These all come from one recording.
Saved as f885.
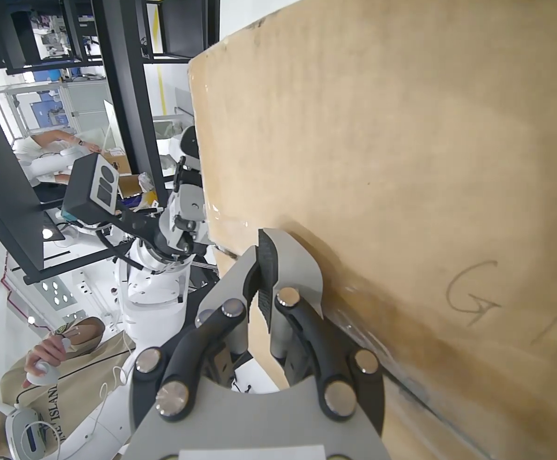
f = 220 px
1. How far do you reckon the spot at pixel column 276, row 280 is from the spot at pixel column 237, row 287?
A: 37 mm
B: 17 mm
B
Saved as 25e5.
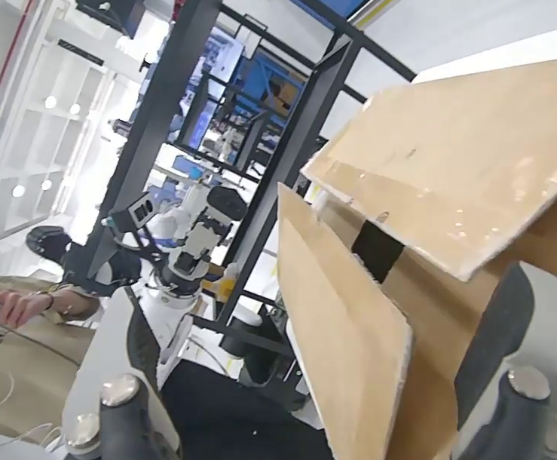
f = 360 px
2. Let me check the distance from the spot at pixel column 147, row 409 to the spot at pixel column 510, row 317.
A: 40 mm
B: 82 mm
B
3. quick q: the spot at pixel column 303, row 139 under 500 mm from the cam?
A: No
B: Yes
A
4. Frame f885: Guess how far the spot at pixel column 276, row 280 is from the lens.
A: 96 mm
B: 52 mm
A
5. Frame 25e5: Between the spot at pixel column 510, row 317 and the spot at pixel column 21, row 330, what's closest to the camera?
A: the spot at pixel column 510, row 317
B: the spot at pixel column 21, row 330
A
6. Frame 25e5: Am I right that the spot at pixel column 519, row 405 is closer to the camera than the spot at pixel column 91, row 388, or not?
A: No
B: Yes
B
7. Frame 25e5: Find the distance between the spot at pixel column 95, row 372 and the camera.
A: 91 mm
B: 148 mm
A
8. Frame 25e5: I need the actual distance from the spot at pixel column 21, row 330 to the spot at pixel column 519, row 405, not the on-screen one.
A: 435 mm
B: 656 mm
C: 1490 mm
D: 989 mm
D
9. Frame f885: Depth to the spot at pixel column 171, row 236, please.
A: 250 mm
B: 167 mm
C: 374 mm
A
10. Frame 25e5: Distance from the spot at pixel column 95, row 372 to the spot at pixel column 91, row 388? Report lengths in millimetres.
4 mm
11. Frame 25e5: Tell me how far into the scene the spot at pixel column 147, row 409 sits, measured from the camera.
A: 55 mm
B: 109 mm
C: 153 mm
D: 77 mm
D
